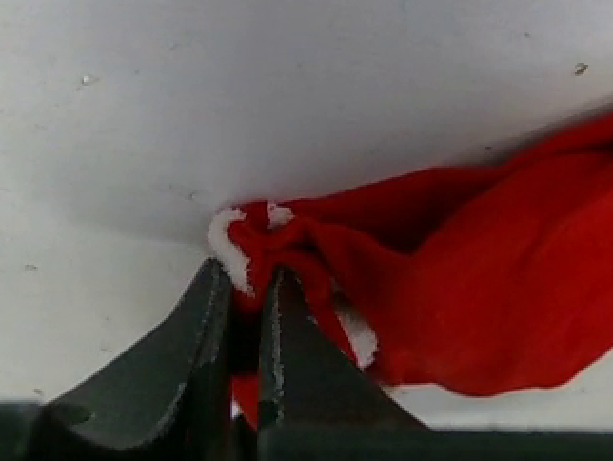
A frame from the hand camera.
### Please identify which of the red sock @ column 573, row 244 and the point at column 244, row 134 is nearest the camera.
the point at column 244, row 134

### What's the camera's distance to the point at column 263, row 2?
approximately 11.0 centimetres

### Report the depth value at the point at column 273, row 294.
approximately 12.2 centimetres

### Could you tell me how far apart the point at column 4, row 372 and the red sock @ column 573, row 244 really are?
approximately 13.2 centimetres

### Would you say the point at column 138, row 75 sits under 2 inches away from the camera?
no

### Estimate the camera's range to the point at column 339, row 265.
approximately 15.4 centimetres

